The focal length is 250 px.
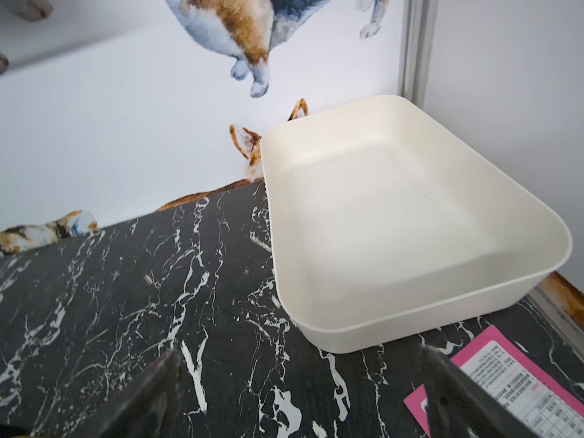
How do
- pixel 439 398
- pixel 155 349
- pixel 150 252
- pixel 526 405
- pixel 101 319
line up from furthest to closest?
pixel 150 252 → pixel 101 319 → pixel 155 349 → pixel 526 405 → pixel 439 398

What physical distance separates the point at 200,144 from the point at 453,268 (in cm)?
43.3

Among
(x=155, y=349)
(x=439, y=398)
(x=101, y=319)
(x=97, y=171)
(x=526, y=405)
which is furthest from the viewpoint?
(x=97, y=171)

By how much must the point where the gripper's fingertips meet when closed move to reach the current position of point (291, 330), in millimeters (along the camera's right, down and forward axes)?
(-5, 64, 178)

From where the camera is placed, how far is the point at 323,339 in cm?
20.7

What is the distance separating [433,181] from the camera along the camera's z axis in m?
0.358

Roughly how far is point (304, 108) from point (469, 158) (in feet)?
0.886

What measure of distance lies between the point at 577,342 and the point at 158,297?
0.464 meters

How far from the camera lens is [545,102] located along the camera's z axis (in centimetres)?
23.7

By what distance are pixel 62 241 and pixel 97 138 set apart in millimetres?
217

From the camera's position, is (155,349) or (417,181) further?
(417,181)

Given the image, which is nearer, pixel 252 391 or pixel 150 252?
pixel 252 391

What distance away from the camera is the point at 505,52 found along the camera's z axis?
0.266 m

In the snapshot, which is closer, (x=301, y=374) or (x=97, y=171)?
(x=301, y=374)

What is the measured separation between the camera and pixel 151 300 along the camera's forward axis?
34.7cm

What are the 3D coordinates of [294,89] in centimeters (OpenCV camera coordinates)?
(0.4, -20.4, 41.9)

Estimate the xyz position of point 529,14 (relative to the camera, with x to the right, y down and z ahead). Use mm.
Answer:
(238, -190, 237)

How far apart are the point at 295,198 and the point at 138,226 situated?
0.300 m

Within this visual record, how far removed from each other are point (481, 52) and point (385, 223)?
22.8 cm

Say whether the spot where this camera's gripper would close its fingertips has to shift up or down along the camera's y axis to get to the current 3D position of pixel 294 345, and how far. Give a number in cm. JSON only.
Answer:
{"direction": "down", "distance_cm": 7.4}

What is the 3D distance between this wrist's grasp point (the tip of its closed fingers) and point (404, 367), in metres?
0.181

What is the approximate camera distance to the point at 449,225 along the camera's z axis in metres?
0.307

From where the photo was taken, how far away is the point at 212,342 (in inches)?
11.21

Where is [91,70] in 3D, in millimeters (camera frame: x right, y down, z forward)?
(-289, -201, 369)

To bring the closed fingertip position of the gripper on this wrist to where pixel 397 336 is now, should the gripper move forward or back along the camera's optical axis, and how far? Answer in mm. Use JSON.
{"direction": "forward", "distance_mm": 127}

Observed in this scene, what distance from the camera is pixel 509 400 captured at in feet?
0.620

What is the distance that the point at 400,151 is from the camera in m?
0.427
